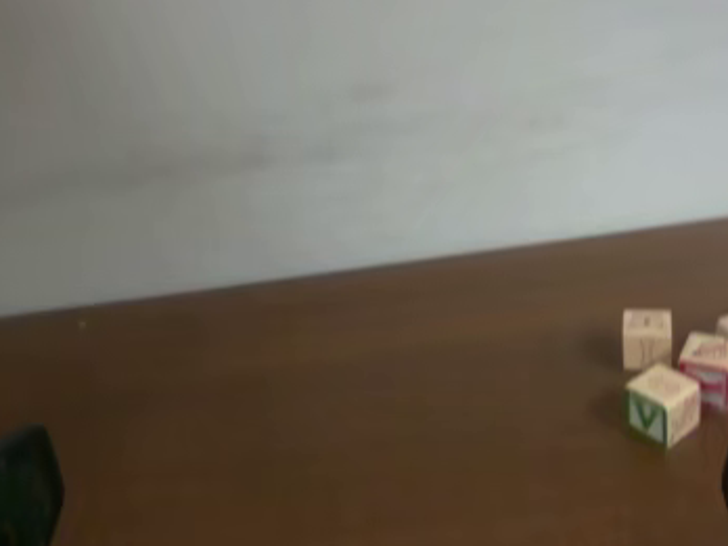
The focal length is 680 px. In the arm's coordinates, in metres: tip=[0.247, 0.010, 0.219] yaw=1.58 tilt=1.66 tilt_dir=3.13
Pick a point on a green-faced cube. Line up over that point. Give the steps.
Green-faced cube: pixel (662, 390)
Spot straight below the gripper: below the image
Gap right in the image: about 0.126 m
Gap up in the image: about 0.251 m
Image right, in the arm's axes = (cos(yaw), sin(yaw)) = (cos(1.58), sin(1.58)) = (-0.009, 1.000)
Image up, in the arm's axes = (-sin(yaw), cos(yaw)) = (-1.000, -0.009)
Move = gap right * image right + gap up * image up = 0.126 * (-0.009, 1.000) + 0.251 * (-1.000, -0.009) = (-0.252, 0.124) m
New position = tip + move = (0.247, 0.010) + (-0.252, 0.124) = (-0.005, 0.134) m
Length of the move = sqrt((-0.252)^2 + 0.124^2) = 0.281 m
Lined up already (within 0.02 m)? 0.281 >= 0.02, so no
